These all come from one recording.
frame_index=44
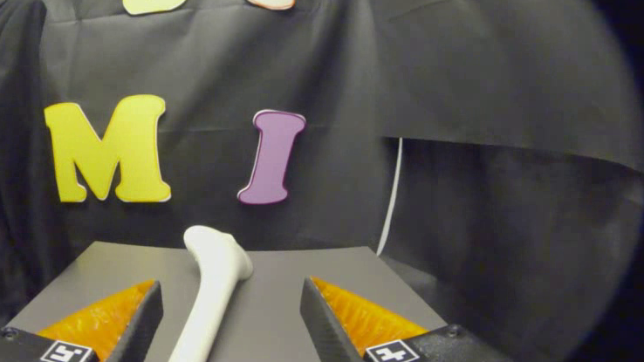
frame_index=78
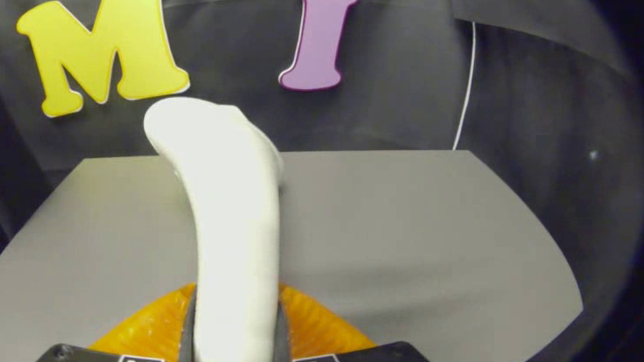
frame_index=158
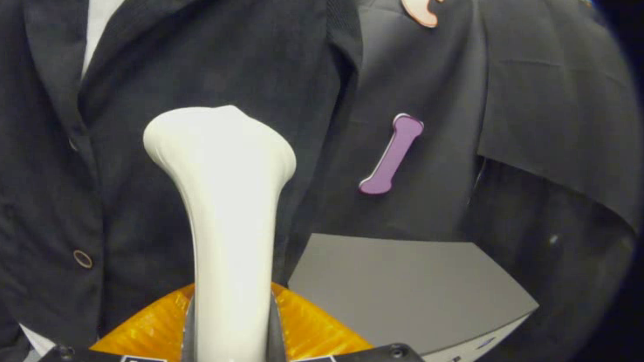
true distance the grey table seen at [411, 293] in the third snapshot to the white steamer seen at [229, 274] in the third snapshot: 40 centimeters
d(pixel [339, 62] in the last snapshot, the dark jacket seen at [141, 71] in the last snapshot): 16 centimeters
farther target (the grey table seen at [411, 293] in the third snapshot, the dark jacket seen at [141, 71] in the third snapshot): The grey table
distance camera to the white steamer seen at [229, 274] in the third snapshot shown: 11 centimeters
